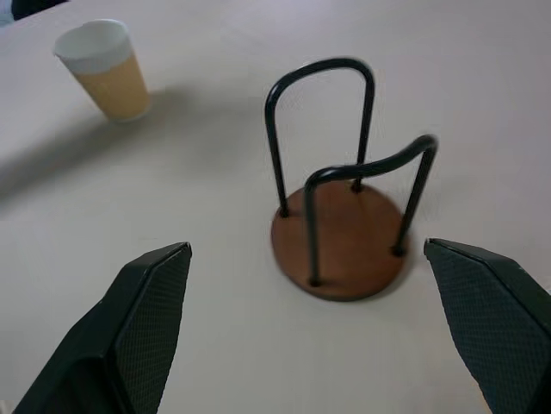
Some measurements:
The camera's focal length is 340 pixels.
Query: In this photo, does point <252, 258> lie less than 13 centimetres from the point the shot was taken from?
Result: No
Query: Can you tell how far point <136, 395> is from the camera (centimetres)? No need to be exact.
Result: Approximately 6 centimetres
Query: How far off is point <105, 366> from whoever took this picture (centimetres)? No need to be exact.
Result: Approximately 6 centimetres
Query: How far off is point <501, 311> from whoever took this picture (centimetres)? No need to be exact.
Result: Approximately 7 centimetres
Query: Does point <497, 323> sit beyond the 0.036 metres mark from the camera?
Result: Yes
